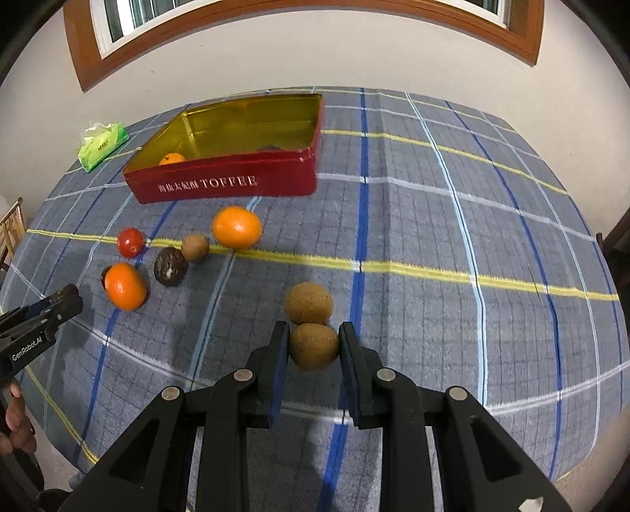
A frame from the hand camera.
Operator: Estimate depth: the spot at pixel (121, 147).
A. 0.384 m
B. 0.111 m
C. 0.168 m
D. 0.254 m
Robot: A
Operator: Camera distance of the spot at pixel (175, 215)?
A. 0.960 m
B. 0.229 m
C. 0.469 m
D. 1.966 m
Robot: B
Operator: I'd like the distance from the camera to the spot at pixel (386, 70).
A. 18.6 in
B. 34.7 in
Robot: A
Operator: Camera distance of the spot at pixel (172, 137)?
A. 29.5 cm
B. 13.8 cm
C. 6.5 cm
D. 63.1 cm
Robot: A
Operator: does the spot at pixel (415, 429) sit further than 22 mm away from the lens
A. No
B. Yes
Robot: B
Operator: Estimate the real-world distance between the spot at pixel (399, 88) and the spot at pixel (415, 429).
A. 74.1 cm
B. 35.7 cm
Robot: A
